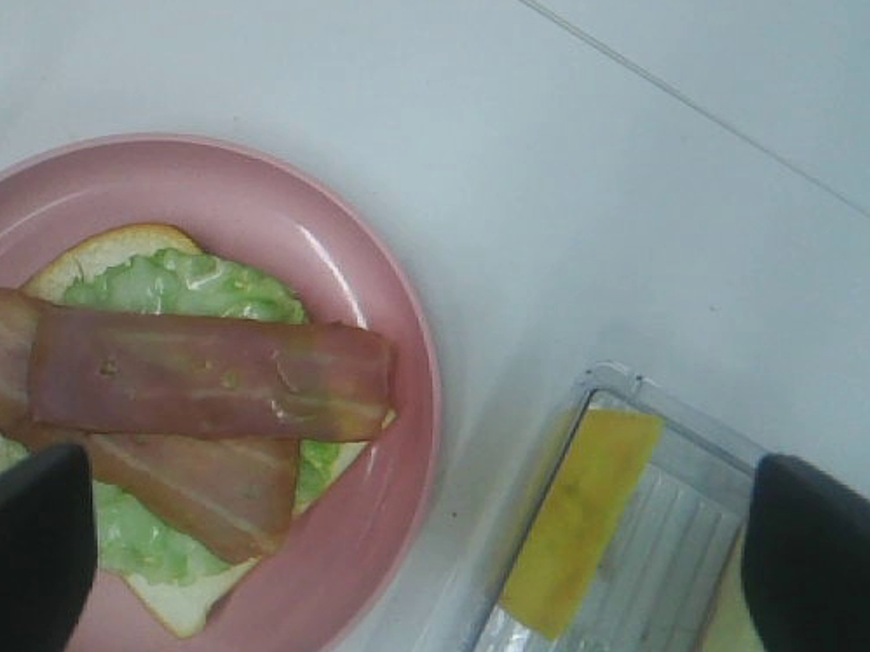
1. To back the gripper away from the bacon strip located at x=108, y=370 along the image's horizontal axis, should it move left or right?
Right
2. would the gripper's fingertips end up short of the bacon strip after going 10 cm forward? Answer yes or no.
Yes
